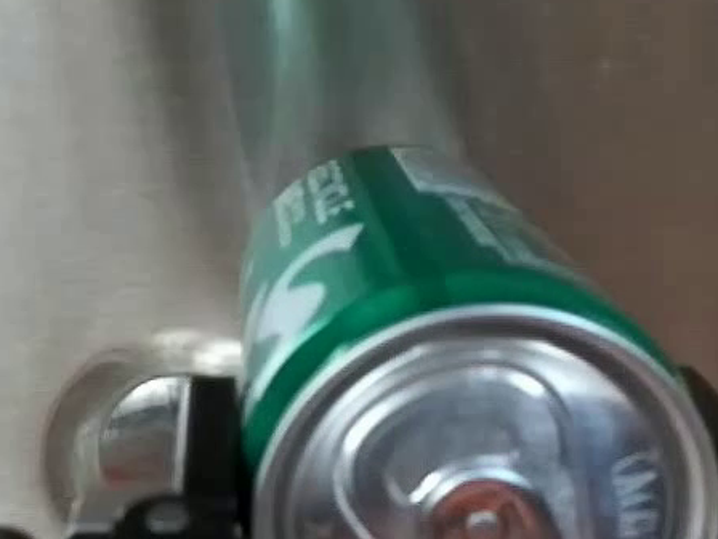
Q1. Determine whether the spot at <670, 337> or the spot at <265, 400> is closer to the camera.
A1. The spot at <265, 400>

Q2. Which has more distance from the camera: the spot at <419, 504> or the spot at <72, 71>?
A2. The spot at <72, 71>

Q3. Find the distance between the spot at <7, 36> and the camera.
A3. 0.235 meters

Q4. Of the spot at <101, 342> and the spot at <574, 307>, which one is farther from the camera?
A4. The spot at <101, 342>

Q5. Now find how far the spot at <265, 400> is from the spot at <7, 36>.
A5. 0.131 meters

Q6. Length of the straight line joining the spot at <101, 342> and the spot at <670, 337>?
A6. 0.123 meters

